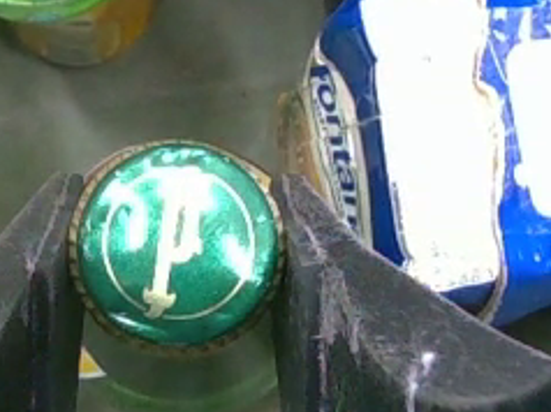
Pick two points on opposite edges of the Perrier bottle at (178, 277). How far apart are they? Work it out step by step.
True size ≈ 2.5 cm
Edge pixels: (75, 277), (278, 277)
Size in pixels = 278 − 75 = 203 px
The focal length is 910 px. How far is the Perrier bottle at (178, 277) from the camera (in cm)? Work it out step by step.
Depth = focal length × true size / size in pixels = 910 × 2.5 / 203 = 11.2 cm
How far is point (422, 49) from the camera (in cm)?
16.9
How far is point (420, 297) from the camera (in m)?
0.093
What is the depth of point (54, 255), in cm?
10.8
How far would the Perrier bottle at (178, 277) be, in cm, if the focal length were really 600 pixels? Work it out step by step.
Depth = focal length × true size / size in pixels = 600 × 2.5 / 203 = 7.4 cm
